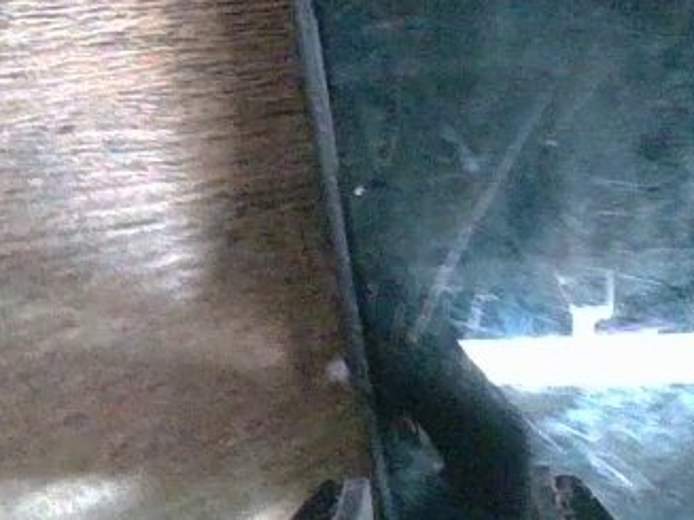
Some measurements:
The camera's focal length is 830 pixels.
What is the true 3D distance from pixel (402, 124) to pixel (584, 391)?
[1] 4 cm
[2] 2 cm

1

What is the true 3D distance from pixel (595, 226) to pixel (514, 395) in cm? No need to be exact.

2 cm.

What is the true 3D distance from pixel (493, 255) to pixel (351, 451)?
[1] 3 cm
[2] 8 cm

1

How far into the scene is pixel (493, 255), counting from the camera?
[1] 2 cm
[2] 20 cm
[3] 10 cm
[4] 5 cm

3

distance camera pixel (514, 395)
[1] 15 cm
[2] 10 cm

2

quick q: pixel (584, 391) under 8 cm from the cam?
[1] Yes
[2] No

2

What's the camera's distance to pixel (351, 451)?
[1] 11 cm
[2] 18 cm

1

